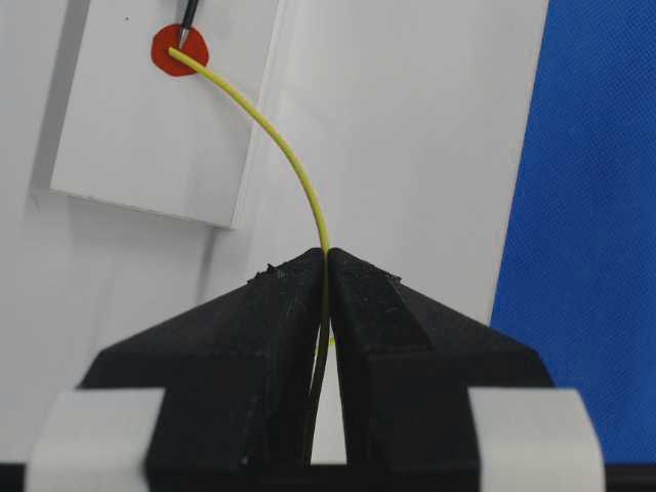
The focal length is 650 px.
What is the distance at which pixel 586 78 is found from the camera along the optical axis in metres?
0.226

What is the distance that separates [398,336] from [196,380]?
0.030 metres

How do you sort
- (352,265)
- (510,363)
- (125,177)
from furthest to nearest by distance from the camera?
1. (125,177)
2. (352,265)
3. (510,363)

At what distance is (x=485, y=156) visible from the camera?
8.57 inches

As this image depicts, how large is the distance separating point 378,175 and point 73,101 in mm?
97

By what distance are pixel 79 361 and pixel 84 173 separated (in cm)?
6.0

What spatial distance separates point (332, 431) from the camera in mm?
213

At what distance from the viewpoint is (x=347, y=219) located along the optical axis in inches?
8.43

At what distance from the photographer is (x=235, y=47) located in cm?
19.3

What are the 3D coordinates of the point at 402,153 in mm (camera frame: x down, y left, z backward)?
(-29, -28, -216)

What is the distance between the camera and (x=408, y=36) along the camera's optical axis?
0.709ft

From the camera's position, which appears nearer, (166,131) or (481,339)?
(481,339)

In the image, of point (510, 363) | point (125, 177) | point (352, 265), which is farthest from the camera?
point (125, 177)

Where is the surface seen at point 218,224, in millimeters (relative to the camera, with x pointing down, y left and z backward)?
(-5, 29, -193)

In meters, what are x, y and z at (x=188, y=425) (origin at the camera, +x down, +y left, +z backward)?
(0.019, 0.013, -0.065)

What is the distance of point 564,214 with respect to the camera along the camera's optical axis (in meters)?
0.225

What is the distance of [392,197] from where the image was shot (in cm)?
21.5

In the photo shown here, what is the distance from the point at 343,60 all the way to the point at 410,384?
0.531ft

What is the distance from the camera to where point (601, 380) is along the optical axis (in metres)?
0.226

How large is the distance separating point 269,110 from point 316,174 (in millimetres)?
26

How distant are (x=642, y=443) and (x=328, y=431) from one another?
112 millimetres

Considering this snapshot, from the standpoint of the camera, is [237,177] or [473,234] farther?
[473,234]

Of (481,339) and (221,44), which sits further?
(221,44)
